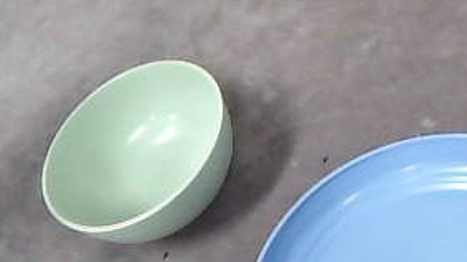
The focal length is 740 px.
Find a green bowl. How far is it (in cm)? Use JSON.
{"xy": [139, 160], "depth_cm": 54.0}
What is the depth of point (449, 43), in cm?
48.3
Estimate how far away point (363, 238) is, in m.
0.42
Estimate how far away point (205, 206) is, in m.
0.47
